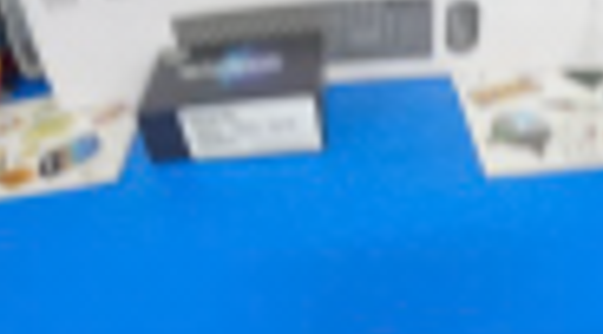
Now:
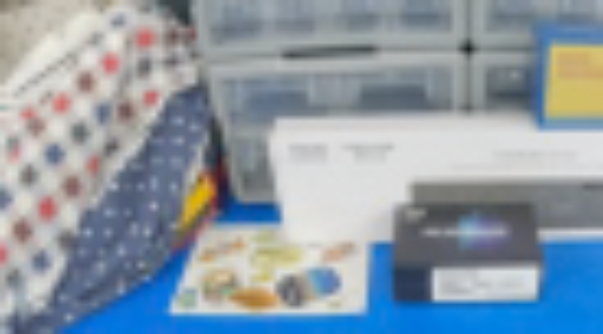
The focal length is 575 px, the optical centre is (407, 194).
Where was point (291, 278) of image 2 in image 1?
[55, 149]
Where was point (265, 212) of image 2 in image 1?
[45, 84]
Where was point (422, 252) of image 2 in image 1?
[175, 95]
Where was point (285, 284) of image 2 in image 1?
[47, 157]
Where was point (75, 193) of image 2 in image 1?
out of view
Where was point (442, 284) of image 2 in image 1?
[196, 132]
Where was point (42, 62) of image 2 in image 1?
out of view
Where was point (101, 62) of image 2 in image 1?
out of view
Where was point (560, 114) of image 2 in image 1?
out of view
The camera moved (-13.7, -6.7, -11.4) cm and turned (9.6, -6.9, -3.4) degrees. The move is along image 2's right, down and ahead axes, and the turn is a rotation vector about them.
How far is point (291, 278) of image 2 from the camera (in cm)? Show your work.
Match in image 1: (55, 149)
Lens distortion: too large to triangulate
Depth by eye ≈ 59.4 cm
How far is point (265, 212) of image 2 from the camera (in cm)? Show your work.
Match in image 1: (45, 84)
Lens distortion: too large to triangulate
Depth by eye ≈ 69.3 cm
